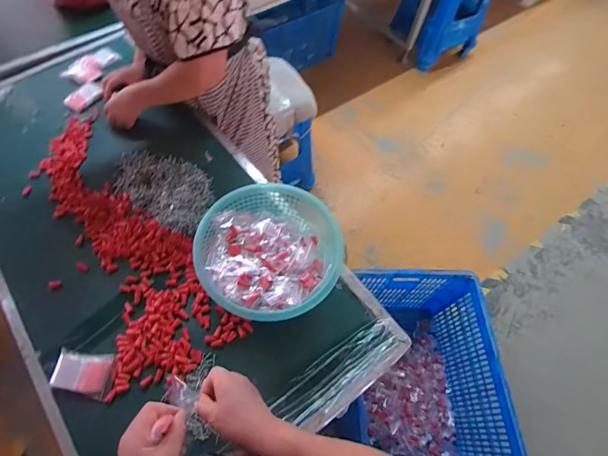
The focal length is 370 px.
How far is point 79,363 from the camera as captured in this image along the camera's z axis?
2.107 feet

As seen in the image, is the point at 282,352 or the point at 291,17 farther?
the point at 291,17

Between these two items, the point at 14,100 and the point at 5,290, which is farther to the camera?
the point at 14,100

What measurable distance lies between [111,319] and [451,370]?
118.6 centimetres

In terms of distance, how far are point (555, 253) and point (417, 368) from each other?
36.02 inches

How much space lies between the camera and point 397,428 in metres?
1.345

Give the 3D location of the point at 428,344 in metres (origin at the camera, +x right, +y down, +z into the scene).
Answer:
(0.475, 0.451, 1.494)

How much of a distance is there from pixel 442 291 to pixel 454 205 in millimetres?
531

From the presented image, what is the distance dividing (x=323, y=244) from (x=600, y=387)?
55.24 inches

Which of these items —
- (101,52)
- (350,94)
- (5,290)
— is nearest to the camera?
(5,290)

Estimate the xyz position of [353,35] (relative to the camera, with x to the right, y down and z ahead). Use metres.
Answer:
(0.327, -1.312, 2.581)

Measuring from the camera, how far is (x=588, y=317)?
1588mm

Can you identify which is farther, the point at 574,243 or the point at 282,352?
the point at 574,243

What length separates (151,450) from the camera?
41.5 cm

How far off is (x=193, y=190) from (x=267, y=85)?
39.5 centimetres

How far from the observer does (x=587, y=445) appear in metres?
1.472

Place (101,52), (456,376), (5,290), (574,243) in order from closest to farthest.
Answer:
(5,290) → (101,52) → (456,376) → (574,243)

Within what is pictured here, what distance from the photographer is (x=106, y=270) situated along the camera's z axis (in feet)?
2.408

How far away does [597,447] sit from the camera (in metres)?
1.445

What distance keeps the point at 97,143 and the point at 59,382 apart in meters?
0.569

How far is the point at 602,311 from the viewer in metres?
1.654

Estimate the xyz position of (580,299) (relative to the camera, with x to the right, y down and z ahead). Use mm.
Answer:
(1155, 301, 1691)

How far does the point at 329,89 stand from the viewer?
278.0cm
